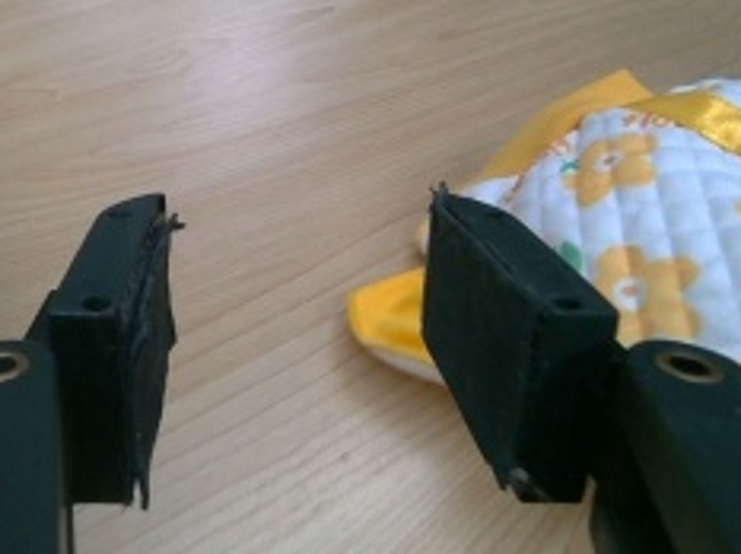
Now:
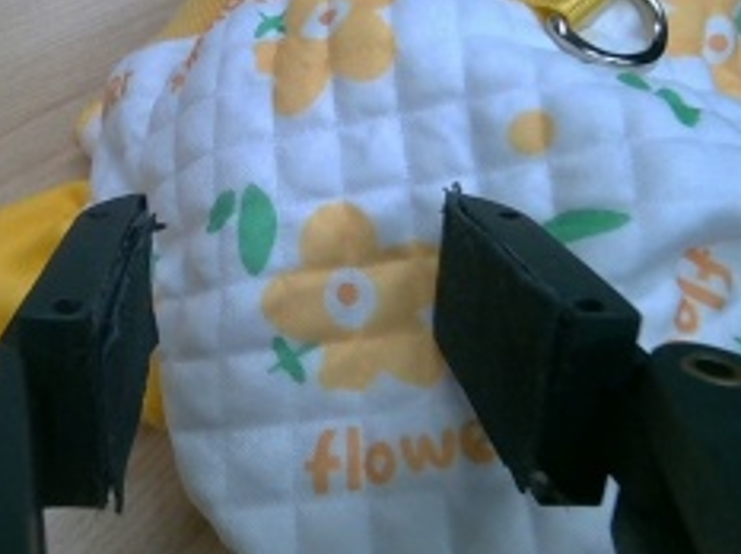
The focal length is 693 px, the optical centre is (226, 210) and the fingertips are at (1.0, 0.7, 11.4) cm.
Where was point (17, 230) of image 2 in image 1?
[392, 293]
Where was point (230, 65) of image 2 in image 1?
[547, 186]
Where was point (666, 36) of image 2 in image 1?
out of view
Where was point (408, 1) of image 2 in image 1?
[661, 152]
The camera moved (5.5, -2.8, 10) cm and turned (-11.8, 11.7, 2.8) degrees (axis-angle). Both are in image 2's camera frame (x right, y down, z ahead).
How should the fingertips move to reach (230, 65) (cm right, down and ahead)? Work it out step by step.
Match in image 1: (547, 186)
Lens distortion: small
Corrected for the turn = (547, 186) rotated by (11.8, -11.7, -2.8) degrees = (390, 34)
Disparity in x = 390 − 230 = 160 px
Pixels from centre = 390 − 226 = 164 px
Depth = (focal length × move right − pixels from centre × move ahead) ÷ disparity = (693 × 5.5 − 164 × 10) ÷ 160 = (3811.5 − 1640) ÷ 160 = 2171.5 ÷ 160 = 13.6 cm
Right of the camera = (x − centre x) × depth ÷ focal length = (230 − 226) × 13.6 ÷ 693 = 0.1 cm
Down from the camera = (y − centre y) × depth ÷ focal length = (65 − 210) × 13.6 ÷ 693 = -2.8 cm
From the fingertips = (right, down, depth) − fingertips = (0.1, -2.8, 13.6) − (1.0, 0.7, 11.4) = (-0.9, -3.5, 2.2) cm
Would closing now pinch that exact spot? no
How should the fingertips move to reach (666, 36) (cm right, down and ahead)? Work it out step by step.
Match in image 1: out of view, so can't triangulate
Estimated depth ≈ 11.9 cm
Right of the camera = (x − centre x) × depth ÷ focal length = (666 − 226) × 11.9 ÷ 693 = 7.6 cm
Down from the camera = (y − centre y) × depth ÷ focal length = (36 − 210) × 11.9 ÷ 693 = -3.0 cm
From the fingertips = (right, down, depth) − fingertips = (7.6, -3.0, 11.9) − (1.0, 0.7, 11.4) = (6.6, -3.7, 0.5) cm
Would closing now pinch that exact spot? no
